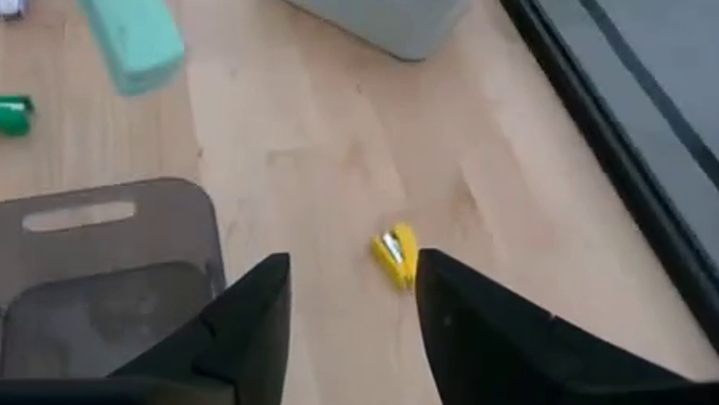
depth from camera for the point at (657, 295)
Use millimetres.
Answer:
~367 mm.
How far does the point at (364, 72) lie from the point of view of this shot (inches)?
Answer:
~16.9 in.
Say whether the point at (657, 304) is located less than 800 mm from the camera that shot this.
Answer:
Yes.
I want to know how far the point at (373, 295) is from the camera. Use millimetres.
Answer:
~331 mm.
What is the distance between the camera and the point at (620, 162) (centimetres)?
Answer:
~40.7 cm.
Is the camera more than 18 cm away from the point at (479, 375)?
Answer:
No.
